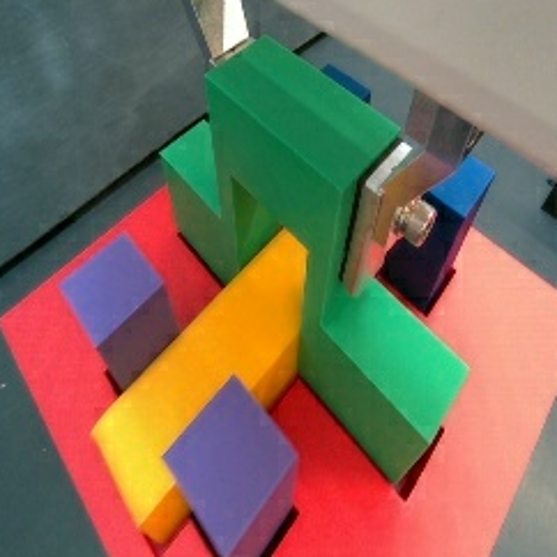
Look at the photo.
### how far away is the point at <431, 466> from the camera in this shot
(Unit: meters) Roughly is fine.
0.16

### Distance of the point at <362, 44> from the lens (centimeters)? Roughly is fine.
7

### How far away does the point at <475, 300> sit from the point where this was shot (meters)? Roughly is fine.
0.20

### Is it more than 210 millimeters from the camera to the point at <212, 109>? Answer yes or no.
No.

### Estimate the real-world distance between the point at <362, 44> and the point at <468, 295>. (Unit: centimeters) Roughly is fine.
16

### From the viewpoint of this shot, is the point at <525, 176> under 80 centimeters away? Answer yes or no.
Yes.

